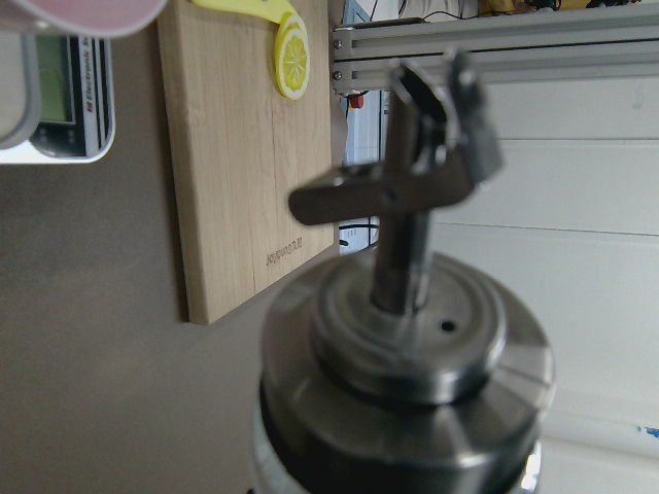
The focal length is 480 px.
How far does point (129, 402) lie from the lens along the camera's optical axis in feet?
0.959

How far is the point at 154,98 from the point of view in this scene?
0.293m

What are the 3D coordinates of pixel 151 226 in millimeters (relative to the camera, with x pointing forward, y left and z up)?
(298, 112, 12)

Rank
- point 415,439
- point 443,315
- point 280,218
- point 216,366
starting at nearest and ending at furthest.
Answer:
1. point 415,439
2. point 443,315
3. point 216,366
4. point 280,218

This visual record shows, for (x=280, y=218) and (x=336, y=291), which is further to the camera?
(x=280, y=218)

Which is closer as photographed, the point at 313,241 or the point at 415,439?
the point at 415,439

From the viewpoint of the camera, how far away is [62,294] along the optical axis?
24.3 centimetres

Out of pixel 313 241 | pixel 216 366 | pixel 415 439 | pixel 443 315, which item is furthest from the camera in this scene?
pixel 313 241

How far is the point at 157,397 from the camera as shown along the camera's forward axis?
1.035ft

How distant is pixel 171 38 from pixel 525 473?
0.287 m

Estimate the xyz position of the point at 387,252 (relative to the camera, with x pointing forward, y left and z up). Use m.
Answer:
(0.141, -0.017, -0.002)

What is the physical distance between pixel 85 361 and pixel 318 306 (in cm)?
17.3

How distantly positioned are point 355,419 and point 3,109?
0.166 metres

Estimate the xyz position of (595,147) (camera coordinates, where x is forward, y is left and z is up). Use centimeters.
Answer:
(212.5, -118.4, 43.8)

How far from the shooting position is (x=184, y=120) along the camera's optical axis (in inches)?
11.78

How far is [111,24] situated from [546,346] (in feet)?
0.506

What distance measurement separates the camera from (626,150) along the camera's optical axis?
6.844 feet

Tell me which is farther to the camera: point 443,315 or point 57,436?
point 57,436

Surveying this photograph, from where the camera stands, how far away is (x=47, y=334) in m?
0.237

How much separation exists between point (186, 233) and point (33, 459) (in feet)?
0.497

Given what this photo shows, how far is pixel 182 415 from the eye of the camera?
1.124 ft

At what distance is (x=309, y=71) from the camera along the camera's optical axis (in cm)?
45.5

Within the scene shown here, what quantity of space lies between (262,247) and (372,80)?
249mm
